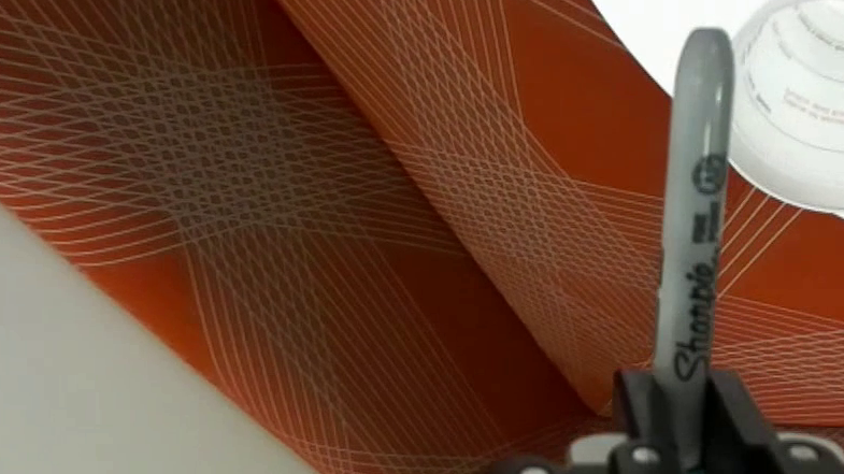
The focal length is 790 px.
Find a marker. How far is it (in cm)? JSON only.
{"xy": [704, 81], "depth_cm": 14.4}
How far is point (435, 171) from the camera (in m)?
1.02
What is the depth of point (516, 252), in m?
1.09
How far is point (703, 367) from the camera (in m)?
0.16
